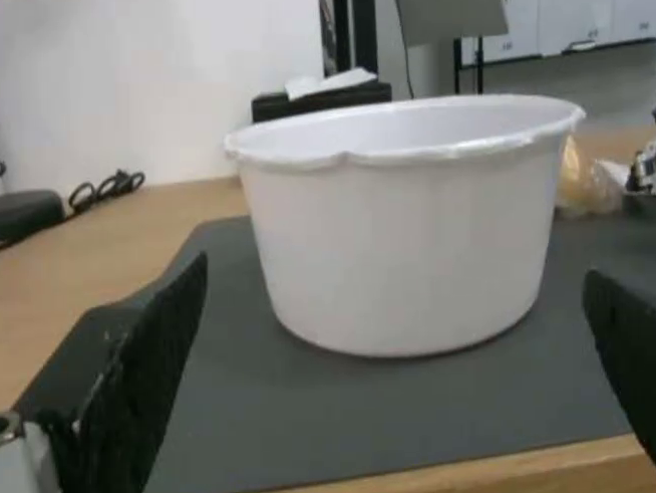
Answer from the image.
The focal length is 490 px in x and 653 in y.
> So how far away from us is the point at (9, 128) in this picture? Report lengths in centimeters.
80.1cm
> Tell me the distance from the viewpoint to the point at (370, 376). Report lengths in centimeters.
27.4cm
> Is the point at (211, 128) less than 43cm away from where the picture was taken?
no
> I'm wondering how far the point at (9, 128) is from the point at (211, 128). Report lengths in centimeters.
31.1cm
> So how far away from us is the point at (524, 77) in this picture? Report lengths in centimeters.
299.0cm
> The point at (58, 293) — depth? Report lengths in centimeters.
44.4cm
